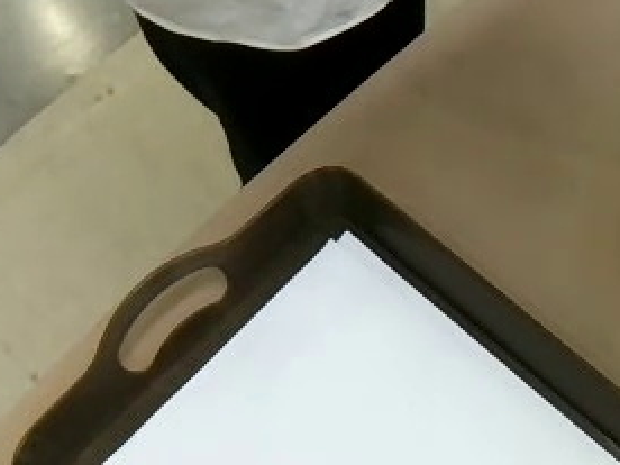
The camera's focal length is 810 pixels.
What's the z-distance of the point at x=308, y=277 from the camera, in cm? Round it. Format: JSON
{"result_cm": 51}
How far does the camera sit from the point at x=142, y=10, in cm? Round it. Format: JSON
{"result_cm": 71}
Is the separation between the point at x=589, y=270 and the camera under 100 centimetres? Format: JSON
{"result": true}
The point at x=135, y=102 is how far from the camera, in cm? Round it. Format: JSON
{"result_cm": 169}
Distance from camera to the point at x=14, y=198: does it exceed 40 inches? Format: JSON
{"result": true}
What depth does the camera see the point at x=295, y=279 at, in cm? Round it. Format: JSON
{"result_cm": 51}
